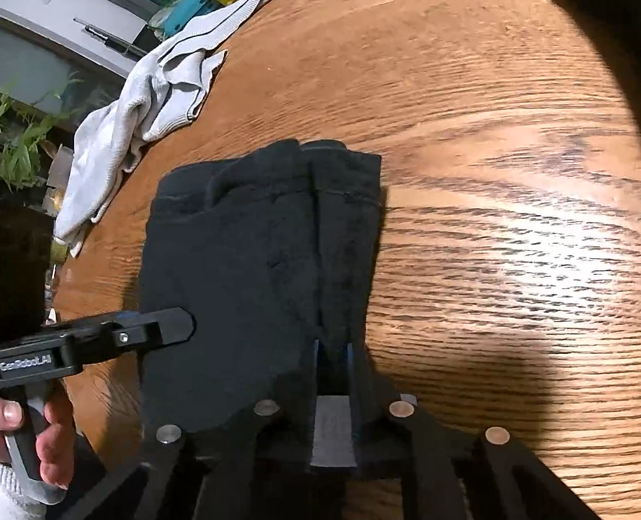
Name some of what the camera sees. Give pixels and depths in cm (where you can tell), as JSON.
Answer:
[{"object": "folded black garment", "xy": [252, 242], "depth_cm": 15.2}, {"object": "plant", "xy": [28, 140]}, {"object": "round wooden table", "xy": [508, 165], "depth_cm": 11.4}, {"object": "crumpled light grey sweater", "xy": [161, 99], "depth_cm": 31.0}]

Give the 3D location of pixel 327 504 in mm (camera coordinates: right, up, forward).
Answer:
(2, -117, 118)

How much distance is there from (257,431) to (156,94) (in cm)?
38.4

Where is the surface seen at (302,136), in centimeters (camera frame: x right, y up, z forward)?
(-1.2, 7.6, 18.4)

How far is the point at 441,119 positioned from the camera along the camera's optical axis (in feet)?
0.446

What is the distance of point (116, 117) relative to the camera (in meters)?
0.306

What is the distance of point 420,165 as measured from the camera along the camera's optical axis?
0.137 meters

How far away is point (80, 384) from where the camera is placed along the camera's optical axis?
0.345 m

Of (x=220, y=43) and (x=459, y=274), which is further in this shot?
(x=220, y=43)

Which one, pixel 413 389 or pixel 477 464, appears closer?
pixel 477 464

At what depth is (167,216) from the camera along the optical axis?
0.182 meters

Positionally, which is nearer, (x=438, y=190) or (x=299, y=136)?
(x=438, y=190)

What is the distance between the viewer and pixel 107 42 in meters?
1.546

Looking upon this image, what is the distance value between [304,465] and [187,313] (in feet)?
0.396

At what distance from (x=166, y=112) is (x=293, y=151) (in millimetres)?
249

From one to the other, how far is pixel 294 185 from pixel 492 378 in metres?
0.120

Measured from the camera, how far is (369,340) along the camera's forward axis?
0.431 feet

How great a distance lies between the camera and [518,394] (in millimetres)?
92
